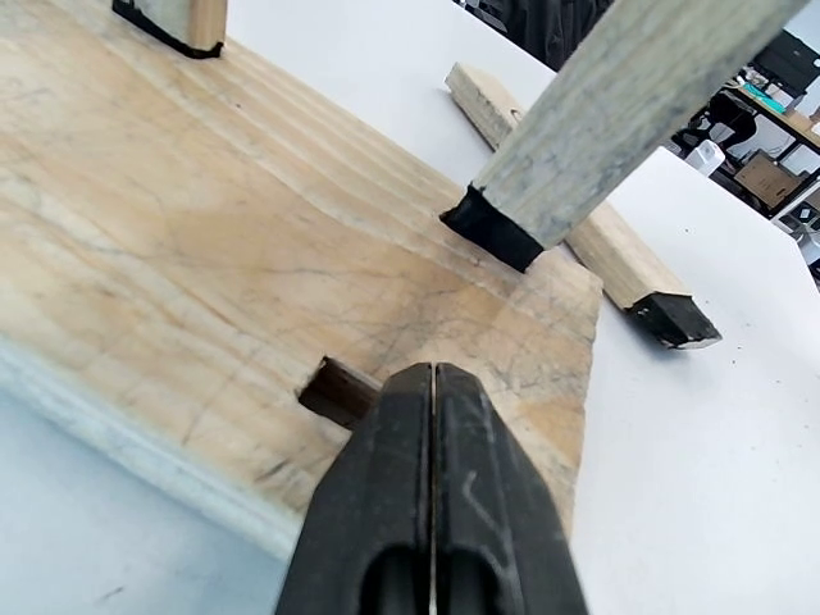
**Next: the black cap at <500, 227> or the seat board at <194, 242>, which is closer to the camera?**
seat board

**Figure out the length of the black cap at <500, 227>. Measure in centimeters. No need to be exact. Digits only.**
4

